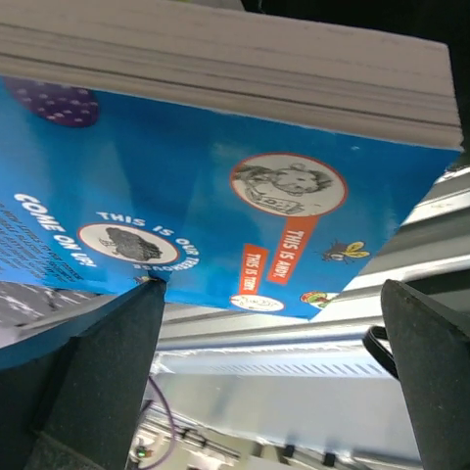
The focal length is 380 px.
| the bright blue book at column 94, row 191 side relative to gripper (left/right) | left |
